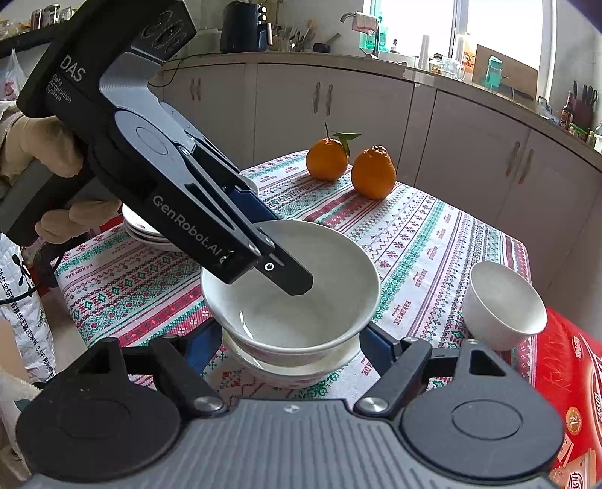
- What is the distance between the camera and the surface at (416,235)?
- 399 millimeters
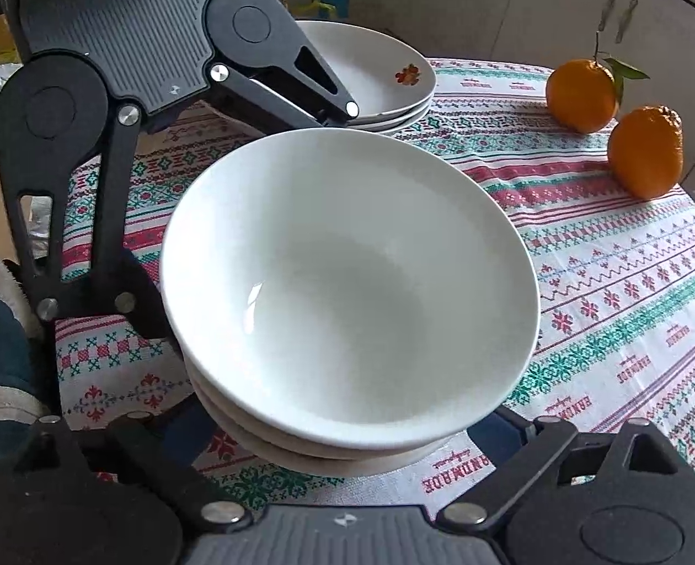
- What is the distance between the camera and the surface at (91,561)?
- 37 millimeters
